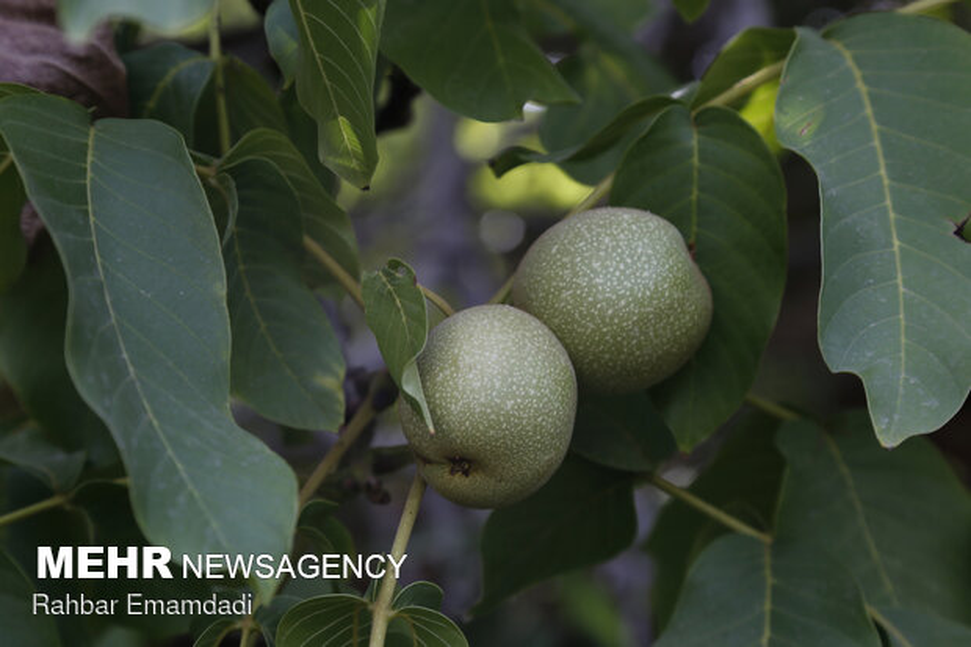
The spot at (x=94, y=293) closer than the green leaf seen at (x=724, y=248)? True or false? True
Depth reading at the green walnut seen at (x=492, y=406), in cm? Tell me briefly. 35.7 centimetres from the camera.
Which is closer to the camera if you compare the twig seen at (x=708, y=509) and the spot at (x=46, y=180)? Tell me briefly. The spot at (x=46, y=180), I think.
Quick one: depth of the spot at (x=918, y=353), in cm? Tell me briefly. 35.7 centimetres or so.
